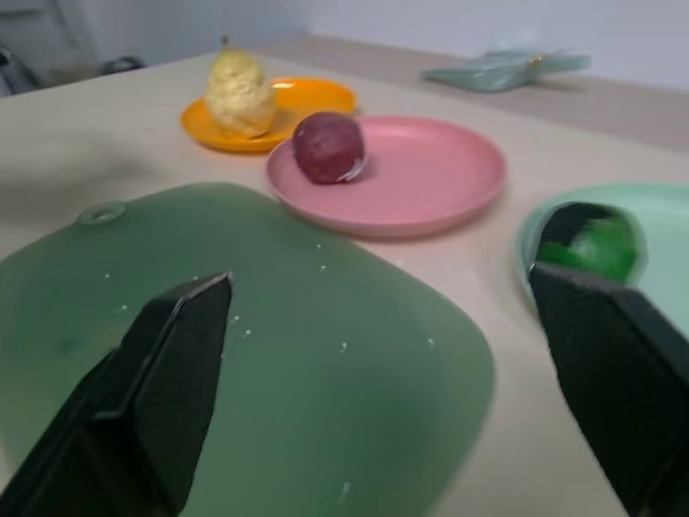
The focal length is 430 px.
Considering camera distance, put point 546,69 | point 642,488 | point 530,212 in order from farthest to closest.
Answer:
point 546,69
point 530,212
point 642,488

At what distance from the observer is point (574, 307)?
0.263 ft

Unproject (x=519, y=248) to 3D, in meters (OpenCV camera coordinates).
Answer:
(0.114, -0.006, 0.270)

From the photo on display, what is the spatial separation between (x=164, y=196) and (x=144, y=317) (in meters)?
0.313

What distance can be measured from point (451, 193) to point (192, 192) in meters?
0.214

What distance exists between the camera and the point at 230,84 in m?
0.408

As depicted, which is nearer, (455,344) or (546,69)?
(455,344)

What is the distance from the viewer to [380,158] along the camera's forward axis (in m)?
0.387

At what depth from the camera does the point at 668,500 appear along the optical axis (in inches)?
2.39

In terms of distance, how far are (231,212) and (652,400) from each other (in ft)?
0.996

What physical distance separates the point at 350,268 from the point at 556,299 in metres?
0.187

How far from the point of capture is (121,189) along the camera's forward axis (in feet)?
1.233

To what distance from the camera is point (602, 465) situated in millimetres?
73

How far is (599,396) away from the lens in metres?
0.073

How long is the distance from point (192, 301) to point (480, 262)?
227mm

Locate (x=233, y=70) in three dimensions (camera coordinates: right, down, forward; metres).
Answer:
(-0.103, -0.180, 0.409)

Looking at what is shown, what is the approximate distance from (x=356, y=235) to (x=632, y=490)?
238mm

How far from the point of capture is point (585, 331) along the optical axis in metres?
0.077

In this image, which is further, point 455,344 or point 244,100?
point 244,100

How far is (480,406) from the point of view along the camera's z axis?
0.620 ft

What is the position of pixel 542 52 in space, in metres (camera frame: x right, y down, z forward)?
(0.293, -0.299, 0.615)

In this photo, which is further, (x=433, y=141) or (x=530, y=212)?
(x=433, y=141)

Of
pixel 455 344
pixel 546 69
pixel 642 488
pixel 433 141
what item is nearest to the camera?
pixel 642 488
